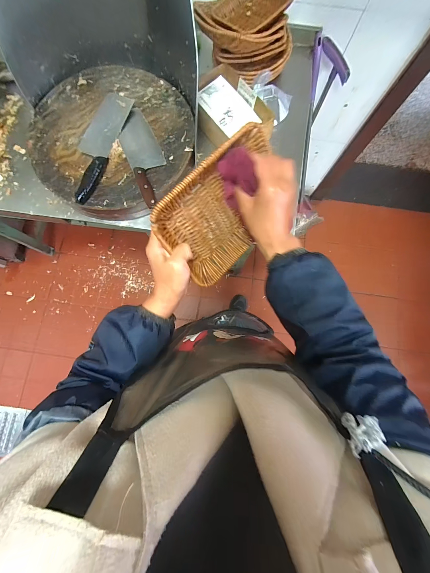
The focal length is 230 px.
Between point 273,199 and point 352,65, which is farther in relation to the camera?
point 352,65

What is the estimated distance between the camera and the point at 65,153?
2.012ft

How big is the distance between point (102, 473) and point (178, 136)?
0.70m

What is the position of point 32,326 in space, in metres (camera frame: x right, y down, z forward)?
(-1.082, 0.237, 1.381)

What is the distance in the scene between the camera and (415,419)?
22.2 centimetres

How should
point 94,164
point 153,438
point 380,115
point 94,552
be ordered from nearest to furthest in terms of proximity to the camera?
point 94,552, point 153,438, point 94,164, point 380,115

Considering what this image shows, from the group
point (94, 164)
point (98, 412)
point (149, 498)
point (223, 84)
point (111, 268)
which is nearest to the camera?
point (149, 498)

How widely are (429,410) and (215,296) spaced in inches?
55.95

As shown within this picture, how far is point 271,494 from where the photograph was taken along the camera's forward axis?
0.15m

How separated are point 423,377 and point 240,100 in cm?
172.7

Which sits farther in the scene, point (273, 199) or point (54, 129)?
point (54, 129)

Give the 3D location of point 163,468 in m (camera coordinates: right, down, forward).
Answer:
(-0.032, 0.115, 0.147)

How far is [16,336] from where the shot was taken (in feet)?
4.46

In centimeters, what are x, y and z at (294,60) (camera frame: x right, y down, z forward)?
(26.7, -75.5, 78.0)

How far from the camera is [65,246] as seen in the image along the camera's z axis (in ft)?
4.82

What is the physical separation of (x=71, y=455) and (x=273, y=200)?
0.32 m

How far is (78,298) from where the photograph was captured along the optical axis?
1419 mm

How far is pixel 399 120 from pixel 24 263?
2.72 meters

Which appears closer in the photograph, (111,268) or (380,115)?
(380,115)

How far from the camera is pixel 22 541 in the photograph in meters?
0.13

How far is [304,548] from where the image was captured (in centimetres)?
12.8

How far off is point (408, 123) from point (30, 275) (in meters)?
2.74

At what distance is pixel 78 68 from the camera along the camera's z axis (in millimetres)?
656
